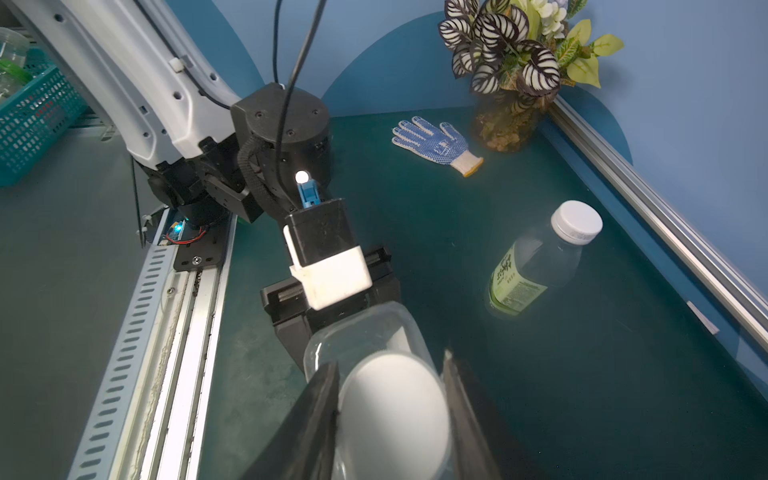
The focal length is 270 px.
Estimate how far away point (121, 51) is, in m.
0.224
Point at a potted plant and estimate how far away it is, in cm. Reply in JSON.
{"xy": [513, 42], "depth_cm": 43.6}
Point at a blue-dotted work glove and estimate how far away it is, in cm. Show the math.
Location: (436, 145)
Edge pixels: (398, 123), (482, 161)
Apparent span = sqrt((482 - 398)**2 + (161 - 123)**2) = 92 px
Real span ~ 22.8 cm
Depth = focal length * real span / apparent span = 270 * 22.8 / 92 = 66.9 cm
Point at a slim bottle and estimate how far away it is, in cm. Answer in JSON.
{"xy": [540, 262], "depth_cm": 30.2}
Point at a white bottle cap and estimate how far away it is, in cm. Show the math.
Location: (577, 222)
Edge pixels: (562, 238), (590, 206)
Apparent span = sqrt((590 - 562)**2 + (238 - 206)**2) = 43 px
Real span ~ 4.2 cm
Depth = focal length * real span / apparent span = 270 * 4.2 / 43 = 26.4 cm
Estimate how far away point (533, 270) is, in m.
0.309
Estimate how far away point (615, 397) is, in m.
0.354
